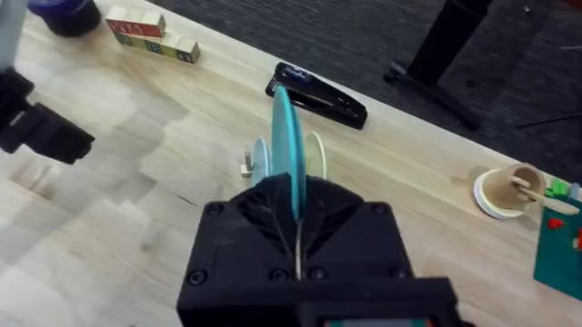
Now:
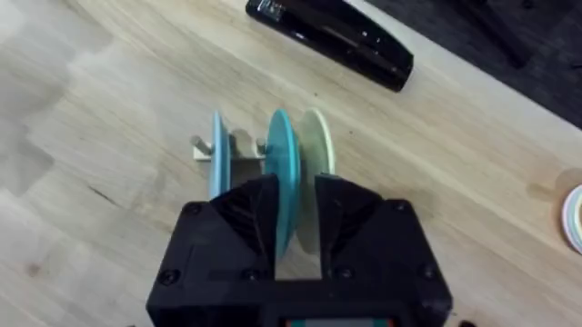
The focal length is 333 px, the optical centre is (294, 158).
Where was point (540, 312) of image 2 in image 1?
[473, 256]
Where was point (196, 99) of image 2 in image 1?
[240, 142]
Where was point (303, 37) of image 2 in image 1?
[300, 103]
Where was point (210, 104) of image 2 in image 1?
[248, 144]
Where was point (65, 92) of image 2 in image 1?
[161, 143]
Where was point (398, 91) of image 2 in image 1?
[361, 129]
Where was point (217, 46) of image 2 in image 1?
[250, 112]
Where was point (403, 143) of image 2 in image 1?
[368, 158]
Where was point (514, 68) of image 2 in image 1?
[468, 130]
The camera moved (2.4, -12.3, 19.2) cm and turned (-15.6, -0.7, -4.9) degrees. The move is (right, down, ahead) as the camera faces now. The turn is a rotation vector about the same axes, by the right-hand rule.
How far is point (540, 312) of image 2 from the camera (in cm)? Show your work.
In image 1: (473, 256)
Lens distortion: small
Without the rotation = (473, 256) rotated by (15.6, 0.7, 4.9) degrees = (465, 177)
Shift in y = 177 - 312 = -135 px
Pixels from centre = 177 - 158 = 19 px
Depth = (focal length × move down - pixels from centre × move ahead) / shift = (333 × (-12.3) - 19 × 19.2) / (-135) = (-4095.9 - 364.8) / (-135) = -4460.7 / (-135) = 33.0 cm
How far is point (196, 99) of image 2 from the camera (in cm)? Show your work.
In image 1: (240, 142)
Lens distortion: small
Without the rotation = (240, 142) rotated by (15.6, 0.7, 4.9) degrees = (247, 43)
Shift in y = 43 - 99 = -56 px
Pixels from centre = 43 - 158 = -115 px
Depth = (focal length × move down - pixels from centre × move ahead) / shift = (333 × (-12.3) - (-115) × 19.2) / (-56) = (-4095.9 - (-2208)) / (-56) = -1887.9 / (-56) = 33.7 cm
